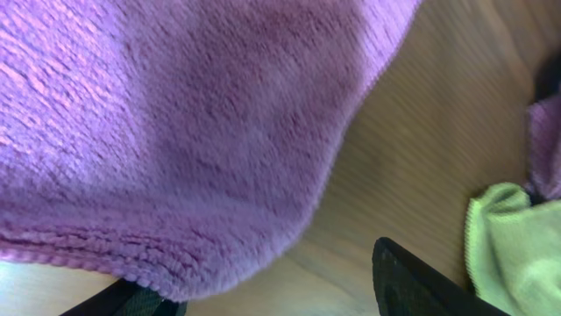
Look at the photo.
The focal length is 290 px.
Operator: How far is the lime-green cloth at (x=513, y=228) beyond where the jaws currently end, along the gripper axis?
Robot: 3.2 in.
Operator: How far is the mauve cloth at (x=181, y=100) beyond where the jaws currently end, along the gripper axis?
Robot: 1.0 in.
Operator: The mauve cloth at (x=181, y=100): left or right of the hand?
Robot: Left.
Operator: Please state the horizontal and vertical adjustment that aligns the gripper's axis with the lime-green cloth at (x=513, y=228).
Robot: 6.2 in to the right and 2.1 in down.
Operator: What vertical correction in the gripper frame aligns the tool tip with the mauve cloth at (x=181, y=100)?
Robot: 1.9 in up.
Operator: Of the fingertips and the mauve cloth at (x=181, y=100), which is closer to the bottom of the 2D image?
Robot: The fingertips.
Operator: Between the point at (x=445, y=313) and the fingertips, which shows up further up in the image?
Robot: The fingertips.
